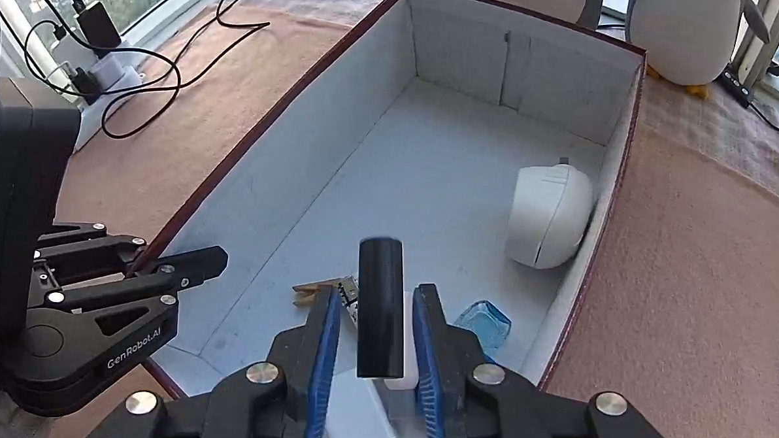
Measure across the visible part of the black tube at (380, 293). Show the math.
Real span ≈ 4.4 cm
Endpoints: (380, 236), (380, 378)
Apparent span = 378 - 236 = 142 px
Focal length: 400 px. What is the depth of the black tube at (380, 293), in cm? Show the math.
Distance = focal length × real span / apparent span = 400 × 4.4 / 142 = 12.4 cm
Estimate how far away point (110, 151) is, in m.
0.378
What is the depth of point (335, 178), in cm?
31.2
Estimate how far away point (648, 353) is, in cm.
20.5
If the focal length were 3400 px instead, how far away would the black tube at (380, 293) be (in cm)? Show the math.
Distance = focal length × real span / apparent span = 3400 × 4.4 / 142 = 105.4 cm
